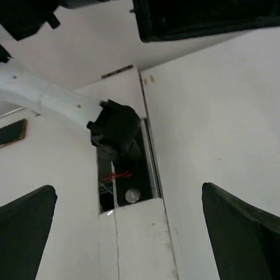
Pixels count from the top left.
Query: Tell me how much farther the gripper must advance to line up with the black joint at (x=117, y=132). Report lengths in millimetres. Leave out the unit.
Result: 217
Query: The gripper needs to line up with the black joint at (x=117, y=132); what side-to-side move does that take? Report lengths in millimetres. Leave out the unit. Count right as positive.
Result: -26
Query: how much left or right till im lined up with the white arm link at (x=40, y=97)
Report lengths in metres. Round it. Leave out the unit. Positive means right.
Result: -0.15
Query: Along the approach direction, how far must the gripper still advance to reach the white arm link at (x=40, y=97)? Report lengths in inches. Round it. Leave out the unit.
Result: 10
